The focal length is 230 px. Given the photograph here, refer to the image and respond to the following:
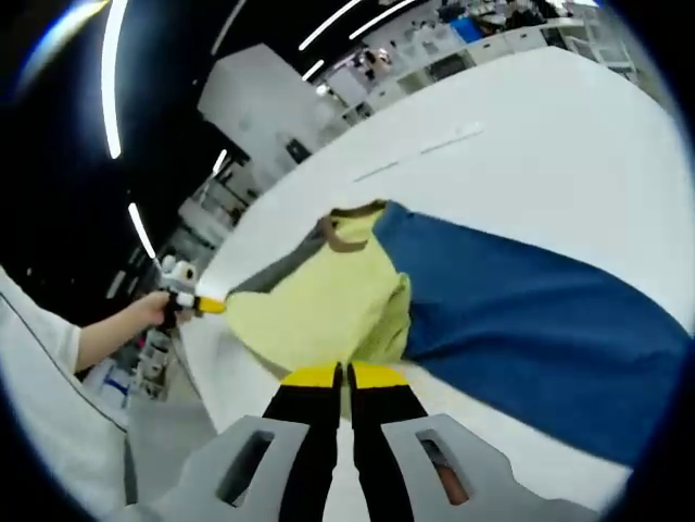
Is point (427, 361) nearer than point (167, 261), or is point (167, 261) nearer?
point (427, 361)

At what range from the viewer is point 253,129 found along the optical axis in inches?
106.76

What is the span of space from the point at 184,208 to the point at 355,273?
5559mm

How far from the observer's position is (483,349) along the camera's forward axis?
5.04 inches

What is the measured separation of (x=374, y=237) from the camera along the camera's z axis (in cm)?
27.8

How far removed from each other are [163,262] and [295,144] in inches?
104.29

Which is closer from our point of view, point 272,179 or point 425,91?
point 425,91

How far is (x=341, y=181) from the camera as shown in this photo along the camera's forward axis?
0.559 m

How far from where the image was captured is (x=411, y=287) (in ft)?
0.677

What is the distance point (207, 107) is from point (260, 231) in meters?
3.227

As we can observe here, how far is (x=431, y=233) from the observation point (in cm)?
22.7

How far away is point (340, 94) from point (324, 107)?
0.292 meters

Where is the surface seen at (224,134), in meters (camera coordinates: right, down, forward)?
(-1.897, -2.001, 2.896)

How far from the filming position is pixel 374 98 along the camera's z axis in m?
1.876

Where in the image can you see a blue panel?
[543, 315]

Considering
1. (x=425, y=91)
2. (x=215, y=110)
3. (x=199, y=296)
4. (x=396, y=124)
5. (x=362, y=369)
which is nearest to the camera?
(x=362, y=369)

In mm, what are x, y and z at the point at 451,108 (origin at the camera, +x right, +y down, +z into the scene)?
(251, -358, 413)

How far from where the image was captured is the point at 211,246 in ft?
15.849
